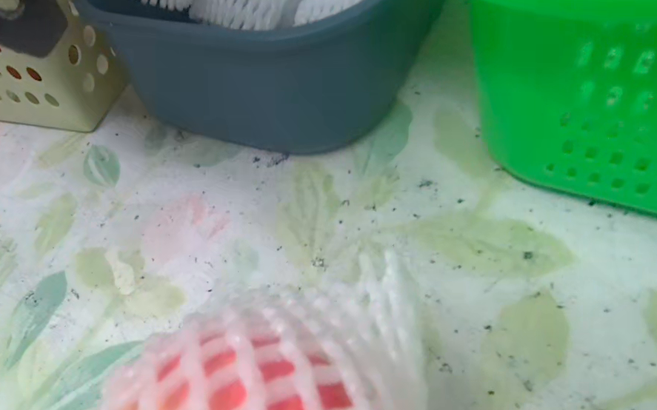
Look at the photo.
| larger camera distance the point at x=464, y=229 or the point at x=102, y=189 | point at x=102, y=189 |
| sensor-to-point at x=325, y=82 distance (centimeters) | 21 |
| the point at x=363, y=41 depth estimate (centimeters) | 21 |
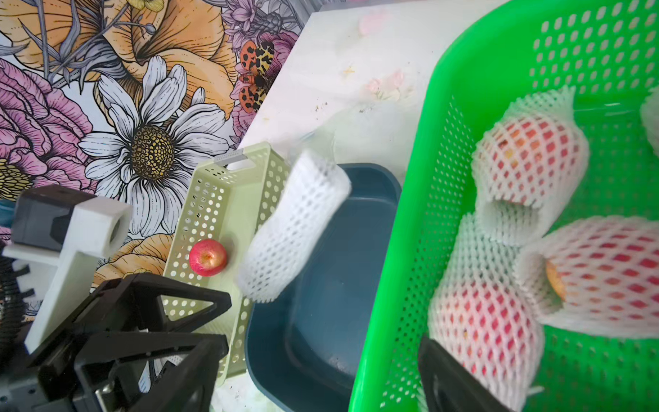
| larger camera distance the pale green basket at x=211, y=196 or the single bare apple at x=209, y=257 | pale green basket |
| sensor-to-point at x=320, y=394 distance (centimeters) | 25 |
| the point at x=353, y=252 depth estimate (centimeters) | 31 |
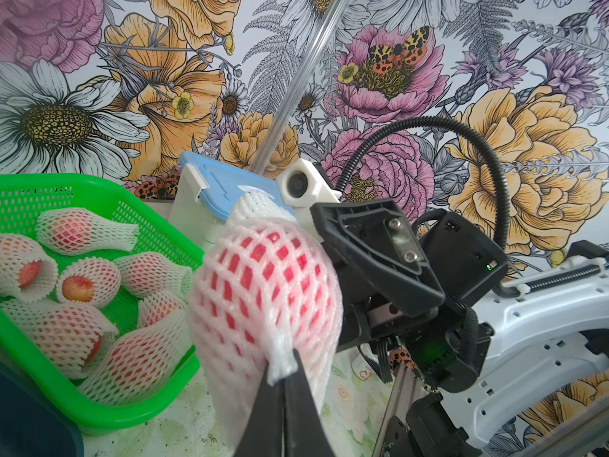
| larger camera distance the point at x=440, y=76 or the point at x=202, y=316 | point at x=440, y=76 |
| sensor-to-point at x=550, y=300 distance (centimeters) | 26 |
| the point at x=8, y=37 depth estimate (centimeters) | 35 |
